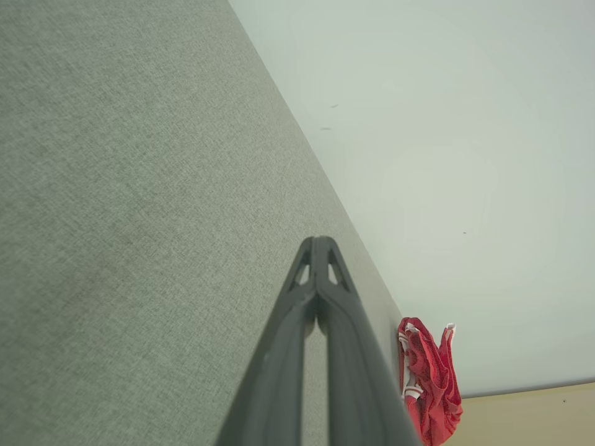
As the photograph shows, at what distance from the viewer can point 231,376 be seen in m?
0.198

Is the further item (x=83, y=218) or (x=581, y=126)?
(x=581, y=126)

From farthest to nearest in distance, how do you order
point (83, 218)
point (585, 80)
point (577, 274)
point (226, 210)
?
point (577, 274)
point (585, 80)
point (226, 210)
point (83, 218)

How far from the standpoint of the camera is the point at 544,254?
2.183ft

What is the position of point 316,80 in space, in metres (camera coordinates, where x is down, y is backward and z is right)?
(-0.251, -0.530, 0.035)

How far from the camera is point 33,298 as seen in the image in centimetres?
12.4

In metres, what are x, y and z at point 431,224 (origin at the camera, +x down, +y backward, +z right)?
(0.003, -0.664, 0.309)

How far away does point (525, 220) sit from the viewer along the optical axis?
0.630 metres

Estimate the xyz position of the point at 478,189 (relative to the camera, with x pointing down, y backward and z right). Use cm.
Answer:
(-7.1, -60.3, 38.2)

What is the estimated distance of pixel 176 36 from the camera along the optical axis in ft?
0.887

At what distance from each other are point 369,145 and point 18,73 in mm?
525

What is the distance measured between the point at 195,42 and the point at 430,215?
0.557 metres

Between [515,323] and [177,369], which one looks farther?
[515,323]

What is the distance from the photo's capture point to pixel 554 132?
516 millimetres

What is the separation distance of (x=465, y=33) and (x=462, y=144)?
188 mm

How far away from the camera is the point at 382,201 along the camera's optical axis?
0.646 m

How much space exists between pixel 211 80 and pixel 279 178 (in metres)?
0.120

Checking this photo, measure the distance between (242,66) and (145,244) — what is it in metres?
0.286

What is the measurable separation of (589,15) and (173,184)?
2.044 feet

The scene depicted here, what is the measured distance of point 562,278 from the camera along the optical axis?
688 millimetres

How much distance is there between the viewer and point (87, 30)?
0.613 ft

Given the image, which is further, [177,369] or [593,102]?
[593,102]

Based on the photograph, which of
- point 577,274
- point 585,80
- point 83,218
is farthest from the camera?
point 577,274
